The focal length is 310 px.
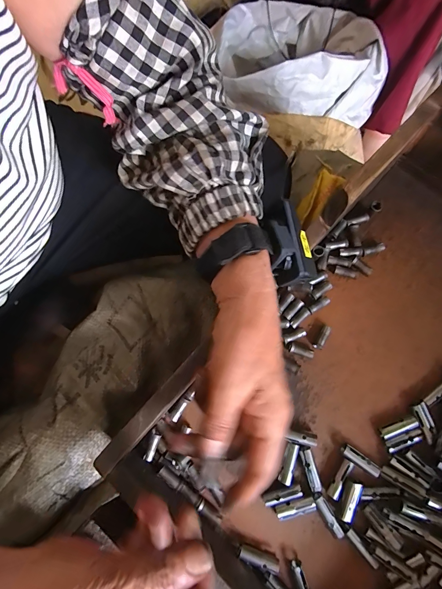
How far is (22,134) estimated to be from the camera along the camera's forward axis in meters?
0.246

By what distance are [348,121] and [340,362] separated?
0.498 m

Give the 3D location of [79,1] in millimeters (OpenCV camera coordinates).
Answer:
(-87, -181, 193)

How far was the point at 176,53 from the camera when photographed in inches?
9.08

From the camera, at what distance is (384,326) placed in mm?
334

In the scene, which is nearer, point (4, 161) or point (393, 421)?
point (4, 161)

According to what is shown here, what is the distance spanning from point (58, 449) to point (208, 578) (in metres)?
0.177

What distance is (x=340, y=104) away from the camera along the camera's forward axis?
1.832ft

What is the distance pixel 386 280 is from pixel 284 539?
0.914ft

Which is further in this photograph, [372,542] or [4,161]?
[372,542]

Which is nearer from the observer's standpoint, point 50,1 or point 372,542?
point 50,1

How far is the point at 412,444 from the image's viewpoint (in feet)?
0.982

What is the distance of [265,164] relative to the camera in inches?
12.24

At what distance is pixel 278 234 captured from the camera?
0.253 meters

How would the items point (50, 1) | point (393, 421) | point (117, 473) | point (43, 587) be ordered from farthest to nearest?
point (393, 421) > point (117, 473) > point (50, 1) > point (43, 587)

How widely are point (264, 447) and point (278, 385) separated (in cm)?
4.1

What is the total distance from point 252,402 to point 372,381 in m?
0.174

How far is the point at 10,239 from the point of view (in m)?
0.262

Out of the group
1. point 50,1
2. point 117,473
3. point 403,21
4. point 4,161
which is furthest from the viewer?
point 403,21

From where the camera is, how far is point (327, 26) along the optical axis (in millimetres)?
668

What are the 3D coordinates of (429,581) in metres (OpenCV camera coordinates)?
(0.184, 0.253, 0.276)

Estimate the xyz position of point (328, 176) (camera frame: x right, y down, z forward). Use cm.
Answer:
(12.9, -14.1, 37.4)

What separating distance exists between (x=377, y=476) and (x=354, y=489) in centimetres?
2.9
